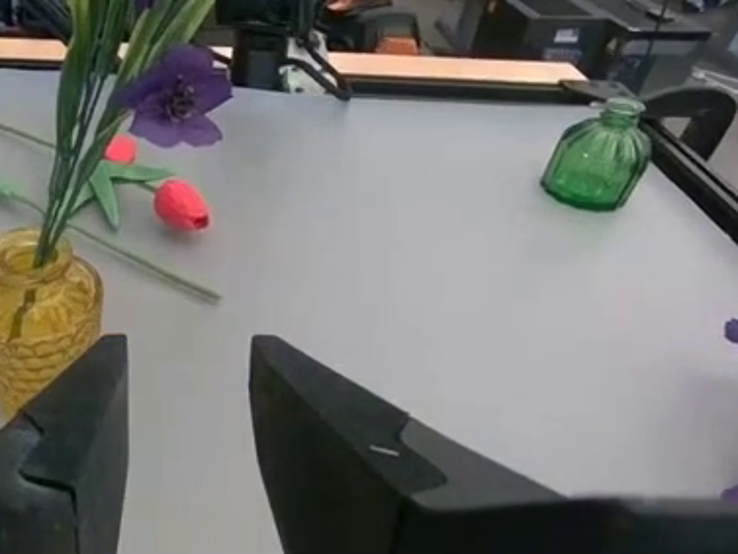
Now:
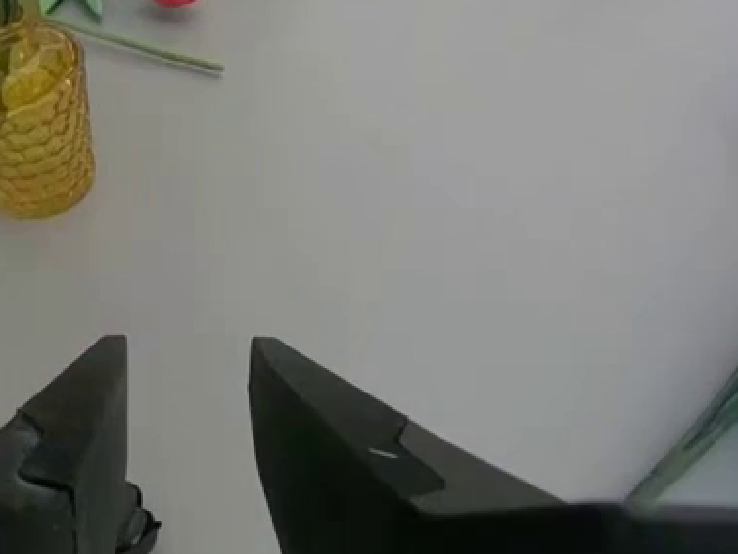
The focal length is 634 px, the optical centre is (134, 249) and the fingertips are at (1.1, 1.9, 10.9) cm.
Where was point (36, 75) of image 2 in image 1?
[58, 310]
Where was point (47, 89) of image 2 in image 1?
[67, 324]
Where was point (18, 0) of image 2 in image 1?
[56, 245]
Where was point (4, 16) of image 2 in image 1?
[41, 257]
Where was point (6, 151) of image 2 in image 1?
[22, 369]
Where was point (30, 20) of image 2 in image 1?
[62, 264]
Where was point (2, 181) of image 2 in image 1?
[12, 390]
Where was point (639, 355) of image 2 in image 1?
out of view
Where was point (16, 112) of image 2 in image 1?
[37, 340]
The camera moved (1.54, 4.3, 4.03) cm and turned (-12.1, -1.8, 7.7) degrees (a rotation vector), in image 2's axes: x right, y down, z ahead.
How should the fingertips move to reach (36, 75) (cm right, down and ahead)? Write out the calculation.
Match in image 1: (58, 310)
Lens distortion: small
With the camera's turn undone = (58, 310) rotated by (12.1, 1.8, -7.7) degrees = (78, 184)
Disparity in y = 184 − 75 = 109 px
Pixels from centre = 184 − 249 = -65 px
Depth = (focal length × move down − pixels from centre × move ahead) / disparity = (634 × 4.3 − (-65) × 4.03) / 109 = (2726.2 − (-261.95)) / 109 = 2988.15 / 109 = 27.4 cm
Right of the camera = (x − centre x) × depth / focal length = (36 − 134) × 27.4 / 634 = -4.2 cm
Down from the camera = (y − centre y) × depth / focal length = (75 − 249) × 27.4 / 634 = -7.5 cm
Offset = (right, down, depth) − fingertips = (-4.2, -7.5, 27.4) − (1.1, 1.9, 10.9) = (-5.3, -9.4, 16.5) cm
Between the fingers? no
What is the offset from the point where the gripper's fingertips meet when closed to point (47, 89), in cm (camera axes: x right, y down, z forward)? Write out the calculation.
Match in image 1: (67, 324)
Lens distortion: small
With the camera's turn undone = (67, 324) rotated by (12.1, 1.8, -7.7) degrees = (89, 197)
Disparity in y = 197 − 89 = 108 px
Pixels from centre = 197 − 249 = -52 px
Depth = (focal length × move down − pixels from centre × move ahead) / disparity = (634 × 4.3 − (-52) × 4.03) / 108 = (2726.2 − (-209.56)) / 108 = 2935.76 / 108 = 27.2 cm
Right of the camera = (x − centre x) × depth / focal length = (47 − 134) × 27.2 / 634 = -3.7 cm
Down from the camera = (y − centre y) × depth / focal length = (89 − 249) × 27.2 / 634 = -6.9 cm
Offset = (right, down, depth) − fingertips = (-3.7, -6.9, 27.2) − (1.1, 1.9, 10.9) = (-4.8, -8.8, 16.3) cm
Between the fingers? no
